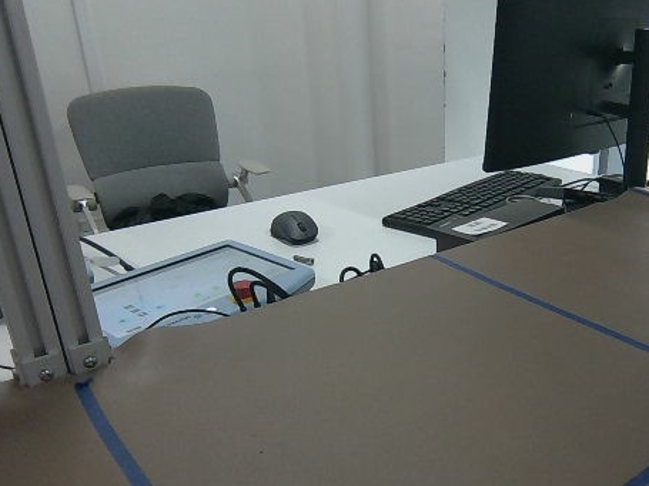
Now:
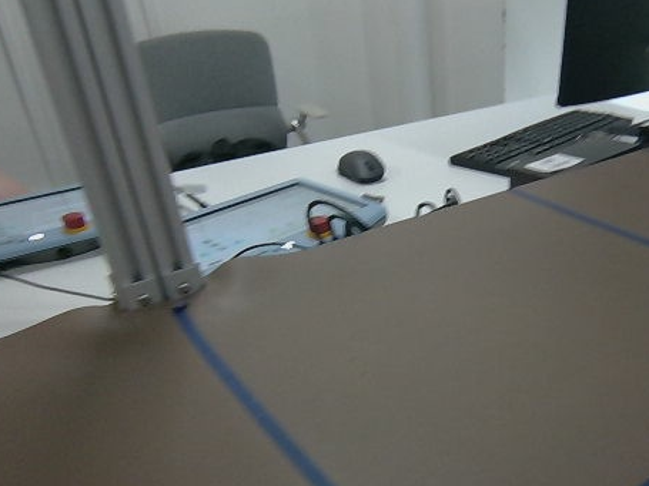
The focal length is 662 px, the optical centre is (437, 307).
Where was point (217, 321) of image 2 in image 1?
[120, 396]
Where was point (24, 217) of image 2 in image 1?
out of view
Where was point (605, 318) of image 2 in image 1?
[508, 388]
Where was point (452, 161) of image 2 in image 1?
[385, 222]
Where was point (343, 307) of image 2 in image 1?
[250, 379]
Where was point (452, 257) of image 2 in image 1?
[367, 325]
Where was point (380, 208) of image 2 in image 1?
[308, 271]
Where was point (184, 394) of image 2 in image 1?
[76, 476]
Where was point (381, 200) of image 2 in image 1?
[311, 261]
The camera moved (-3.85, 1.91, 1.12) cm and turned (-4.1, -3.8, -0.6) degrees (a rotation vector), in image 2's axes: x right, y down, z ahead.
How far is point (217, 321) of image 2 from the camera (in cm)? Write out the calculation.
Same point in image 1: (120, 396)
Lens distortion: small
With the camera's turn undone = (120, 396) rotated by (4.1, 3.8, 0.6) degrees = (174, 343)
Parallax in x = 174 - 217 = -43 px
Pixels from centre = 174 - 437 = -263 px
Depth = (focal length * move right - pixels from centre * move ahead) / parallax = (662 * (-3.85) - (-263) * 1.12) / (-43) = (-2548.7 - (-294.56)) / (-43) = -2254.14 / (-43) = 52.4 cm
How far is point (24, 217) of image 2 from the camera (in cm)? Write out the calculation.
Same point in image 1: out of view, so can't triangulate
Estimated depth: about 92.0 cm
